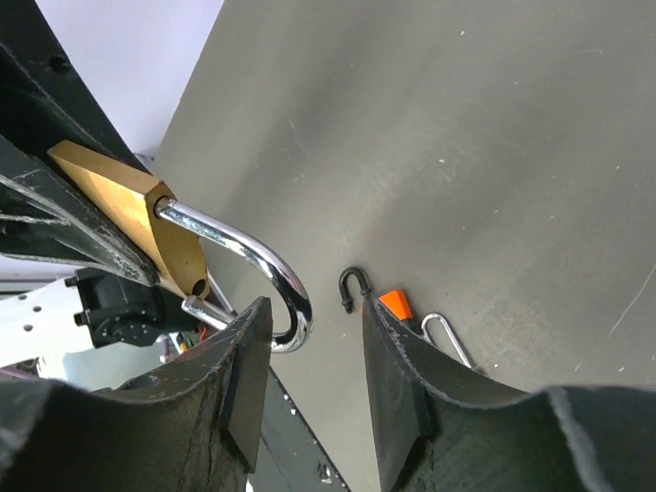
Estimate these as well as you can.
<question>Identify whichever of point (x=427, y=183) and point (x=100, y=227) lies farther from the camera.</question>
<answer>Point (x=427, y=183).</answer>
<question>Identify whichever of point (x=199, y=456) and point (x=316, y=319) lies farther from the camera.</question>
<answer>Point (x=316, y=319).</answer>
<question>Identify whichever of point (x=297, y=173) and point (x=569, y=231) lies farther from the camera.</question>
<answer>Point (x=297, y=173).</answer>
<question>Find the depth of point (x=350, y=154). I need it in centimeters.</question>
<answer>Roughly 39.9 cm.</answer>
